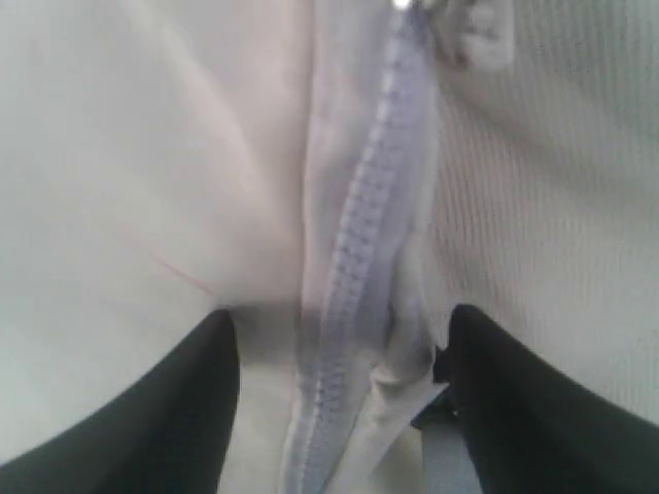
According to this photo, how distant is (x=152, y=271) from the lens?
0.404 feet

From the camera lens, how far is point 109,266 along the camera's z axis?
0.409 ft

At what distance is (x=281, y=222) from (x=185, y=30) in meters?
0.042

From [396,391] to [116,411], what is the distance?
0.071 metres

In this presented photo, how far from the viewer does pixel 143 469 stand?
0.067 meters

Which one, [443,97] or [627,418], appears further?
[443,97]

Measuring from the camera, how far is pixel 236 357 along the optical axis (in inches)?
4.62

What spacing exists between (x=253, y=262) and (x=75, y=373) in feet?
0.238

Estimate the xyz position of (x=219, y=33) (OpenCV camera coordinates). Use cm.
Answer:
(-2.0, -3.5, 9.5)

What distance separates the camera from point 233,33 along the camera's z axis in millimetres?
94

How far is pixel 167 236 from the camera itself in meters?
0.117

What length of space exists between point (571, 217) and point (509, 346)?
0.043 m

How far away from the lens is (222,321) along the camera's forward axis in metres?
0.111

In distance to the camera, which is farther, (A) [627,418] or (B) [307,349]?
(B) [307,349]

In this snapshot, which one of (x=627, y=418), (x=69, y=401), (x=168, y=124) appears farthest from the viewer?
(x=69, y=401)

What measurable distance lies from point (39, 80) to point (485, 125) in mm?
93

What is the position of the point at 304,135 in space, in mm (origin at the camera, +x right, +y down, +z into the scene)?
(-5, -17, 99)

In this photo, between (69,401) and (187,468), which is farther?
(69,401)

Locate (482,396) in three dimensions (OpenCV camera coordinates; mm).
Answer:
(29, 33, 96)

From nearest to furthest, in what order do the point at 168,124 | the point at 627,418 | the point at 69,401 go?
the point at 627,418 → the point at 168,124 → the point at 69,401

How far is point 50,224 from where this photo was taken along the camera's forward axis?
121 mm

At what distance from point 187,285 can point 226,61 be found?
0.181 feet

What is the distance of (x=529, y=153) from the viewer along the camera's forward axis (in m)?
0.114
